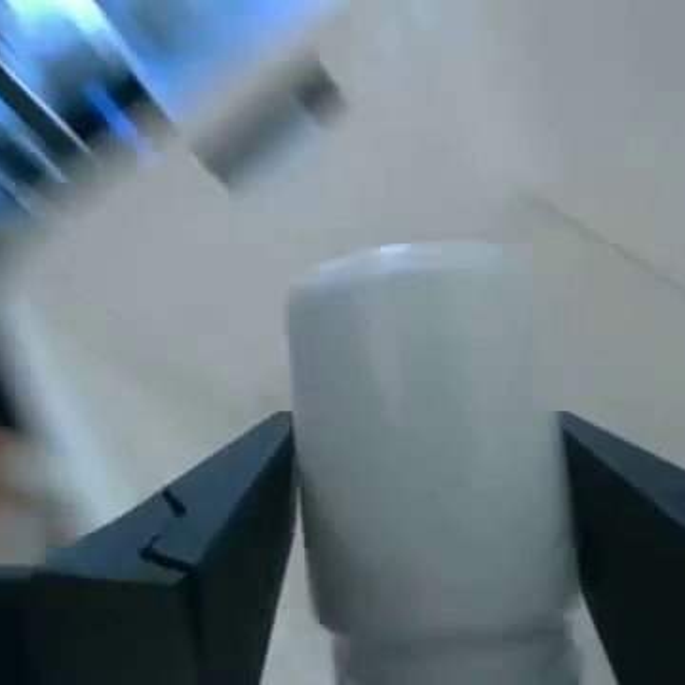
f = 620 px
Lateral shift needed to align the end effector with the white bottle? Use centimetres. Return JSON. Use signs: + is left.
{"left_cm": 0.3}

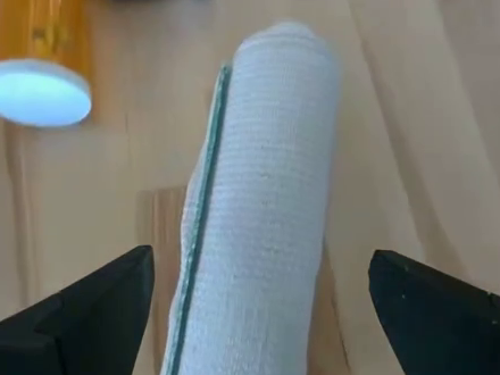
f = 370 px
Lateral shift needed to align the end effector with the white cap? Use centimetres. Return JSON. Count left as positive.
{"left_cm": 9.8}

